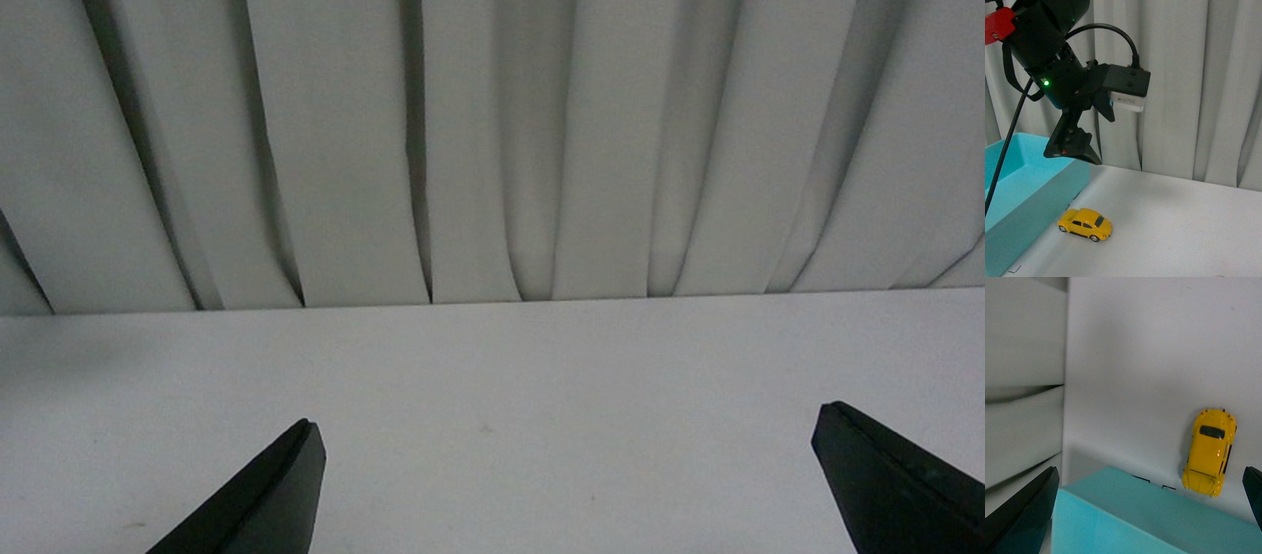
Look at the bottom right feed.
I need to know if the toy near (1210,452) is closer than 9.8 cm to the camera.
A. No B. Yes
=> A
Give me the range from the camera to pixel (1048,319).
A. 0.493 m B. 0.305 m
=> B
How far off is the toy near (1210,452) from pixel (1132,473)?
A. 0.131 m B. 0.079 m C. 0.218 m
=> A
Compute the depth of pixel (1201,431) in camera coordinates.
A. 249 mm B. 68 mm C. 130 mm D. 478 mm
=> A
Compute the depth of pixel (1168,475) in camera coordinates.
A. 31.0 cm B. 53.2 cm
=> A
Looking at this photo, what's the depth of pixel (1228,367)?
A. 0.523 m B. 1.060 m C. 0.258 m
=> C
